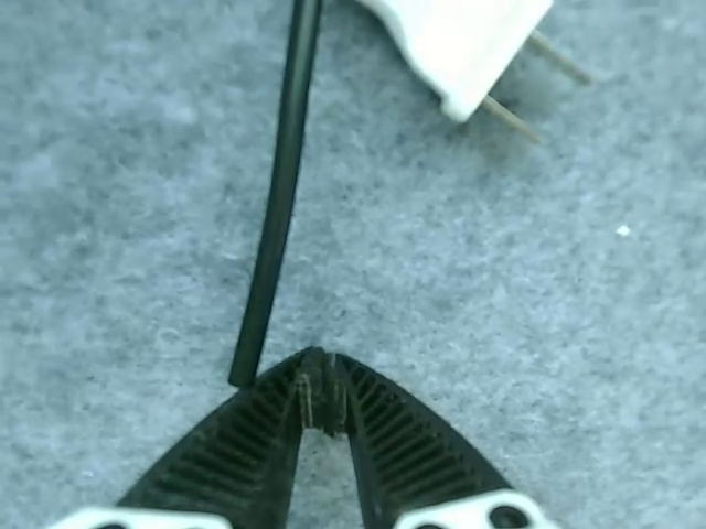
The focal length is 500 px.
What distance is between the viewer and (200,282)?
0.111 metres

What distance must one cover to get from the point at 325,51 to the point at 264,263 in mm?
45

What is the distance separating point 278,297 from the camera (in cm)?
11.2

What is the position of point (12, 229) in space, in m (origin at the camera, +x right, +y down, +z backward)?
(-0.075, -0.008, -0.105)

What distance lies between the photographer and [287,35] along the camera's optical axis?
92 mm

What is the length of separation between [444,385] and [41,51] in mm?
109

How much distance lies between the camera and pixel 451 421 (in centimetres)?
12.6

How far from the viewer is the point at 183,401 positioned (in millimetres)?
123

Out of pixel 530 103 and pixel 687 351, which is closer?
pixel 530 103

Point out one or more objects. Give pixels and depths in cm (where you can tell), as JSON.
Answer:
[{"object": "white plug", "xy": [462, 44], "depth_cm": 8.1}, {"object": "black cord", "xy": [276, 187]}]

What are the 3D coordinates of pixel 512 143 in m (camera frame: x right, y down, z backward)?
(0.029, -0.024, -0.100)

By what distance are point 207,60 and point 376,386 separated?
0.235ft

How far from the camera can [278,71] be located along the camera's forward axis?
0.094 m

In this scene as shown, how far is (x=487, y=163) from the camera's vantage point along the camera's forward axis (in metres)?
0.101

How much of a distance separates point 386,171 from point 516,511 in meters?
0.065

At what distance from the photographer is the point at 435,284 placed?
4.38 inches

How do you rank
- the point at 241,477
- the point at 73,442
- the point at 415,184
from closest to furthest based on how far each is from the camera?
the point at 241,477
the point at 415,184
the point at 73,442

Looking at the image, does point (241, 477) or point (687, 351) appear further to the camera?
point (687, 351)
